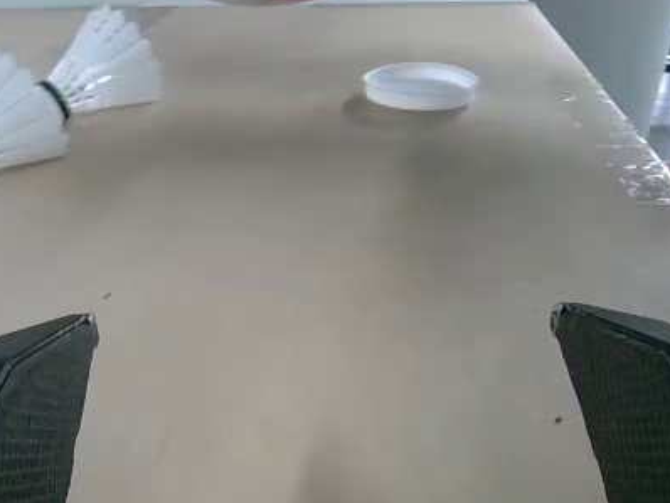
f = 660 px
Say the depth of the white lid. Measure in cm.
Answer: 41.8
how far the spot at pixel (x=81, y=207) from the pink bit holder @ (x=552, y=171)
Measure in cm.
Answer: can't see any pink bit holder
